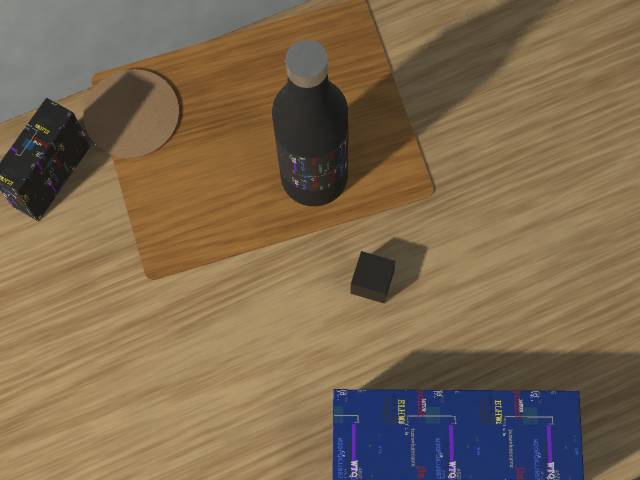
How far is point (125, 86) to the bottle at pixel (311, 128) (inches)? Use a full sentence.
The straight-line distance between point (125, 86) and the bottle at pixel (311, 128) is 10.1 in.
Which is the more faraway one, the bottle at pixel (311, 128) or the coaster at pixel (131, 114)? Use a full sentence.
When the bottle at pixel (311, 128) and the coaster at pixel (131, 114) are compared by camera distance, the farther is the coaster.
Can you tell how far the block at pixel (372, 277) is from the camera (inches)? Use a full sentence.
As far as I can tell, the block at pixel (372, 277) is 42.5 in from the camera.
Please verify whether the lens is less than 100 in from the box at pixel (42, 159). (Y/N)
Y
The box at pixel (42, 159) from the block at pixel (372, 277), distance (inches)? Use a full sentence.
The straight-line distance between the box at pixel (42, 159) and the block at pixel (372, 277) is 11.5 in.
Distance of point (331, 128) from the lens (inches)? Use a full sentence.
As far as I can tell, point (331, 128) is 39.1 in from the camera.
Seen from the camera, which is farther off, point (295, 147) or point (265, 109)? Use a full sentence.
Comparing point (295, 147) with point (265, 109), the object at greater depth is point (265, 109).
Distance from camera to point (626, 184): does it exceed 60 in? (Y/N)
N
